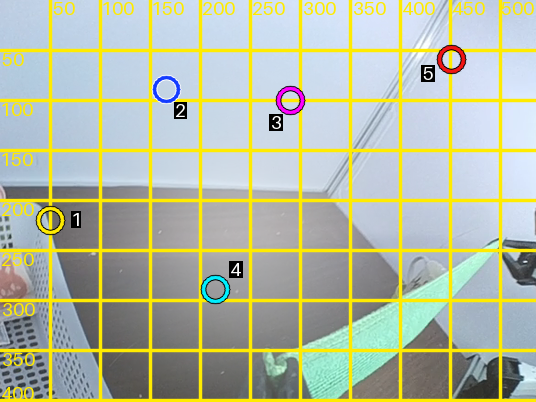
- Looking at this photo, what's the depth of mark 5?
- 29 in
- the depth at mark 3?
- 28 in
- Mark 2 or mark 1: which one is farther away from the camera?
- mark 2
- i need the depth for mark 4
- 20 in
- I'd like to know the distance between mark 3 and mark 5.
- 20 in
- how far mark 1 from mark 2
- 13 in
